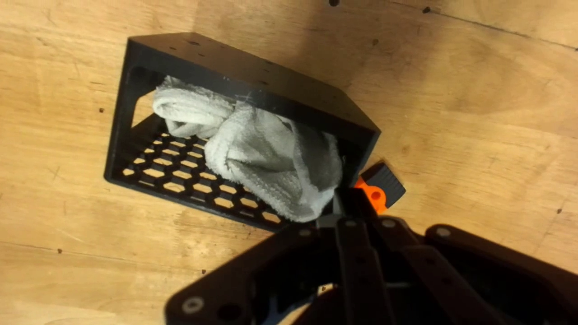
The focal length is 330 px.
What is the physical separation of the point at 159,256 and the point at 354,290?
0.331 m

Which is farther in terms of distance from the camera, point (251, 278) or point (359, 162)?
point (359, 162)

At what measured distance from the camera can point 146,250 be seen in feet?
1.187

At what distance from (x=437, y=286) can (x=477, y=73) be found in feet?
0.895

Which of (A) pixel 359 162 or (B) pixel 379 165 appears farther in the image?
(B) pixel 379 165

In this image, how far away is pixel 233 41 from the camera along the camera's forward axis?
28.1cm

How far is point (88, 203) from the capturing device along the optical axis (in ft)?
1.107

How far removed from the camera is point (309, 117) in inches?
6.98

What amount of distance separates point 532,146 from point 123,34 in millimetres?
393

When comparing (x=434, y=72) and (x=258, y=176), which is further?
(x=434, y=72)

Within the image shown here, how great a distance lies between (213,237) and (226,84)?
0.748ft

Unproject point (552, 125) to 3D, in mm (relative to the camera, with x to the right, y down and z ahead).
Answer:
(252, -38, 319)

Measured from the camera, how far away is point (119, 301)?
38.8cm

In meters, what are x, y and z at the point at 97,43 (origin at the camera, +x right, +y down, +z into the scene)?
(-0.162, -0.102, 0.279)

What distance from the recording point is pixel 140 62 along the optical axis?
0.534 ft

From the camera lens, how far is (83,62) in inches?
11.22

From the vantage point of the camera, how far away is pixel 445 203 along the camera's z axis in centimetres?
35.0

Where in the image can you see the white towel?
(271, 159)
